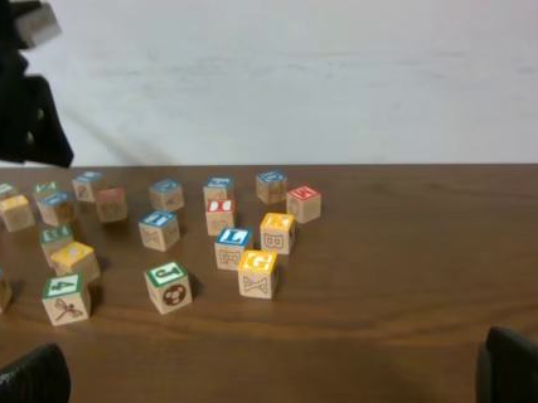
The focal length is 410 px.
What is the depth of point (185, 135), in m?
0.61
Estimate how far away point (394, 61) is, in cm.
53.3
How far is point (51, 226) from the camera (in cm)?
49.0
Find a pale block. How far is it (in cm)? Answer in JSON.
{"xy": [165, 277], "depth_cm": 34.5}
